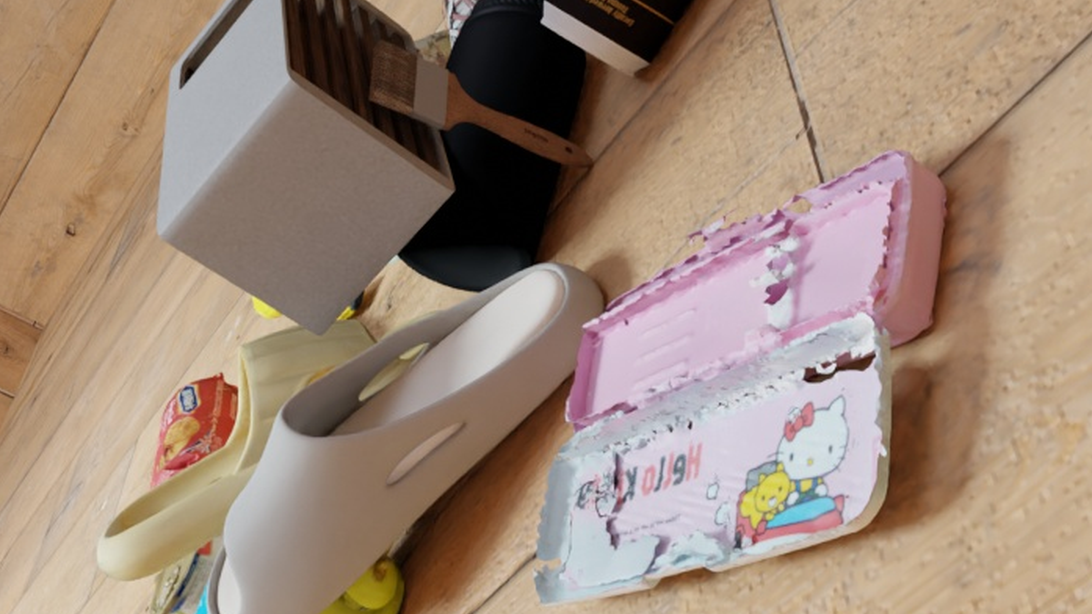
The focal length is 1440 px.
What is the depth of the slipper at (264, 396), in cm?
85.8
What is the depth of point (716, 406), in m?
0.537
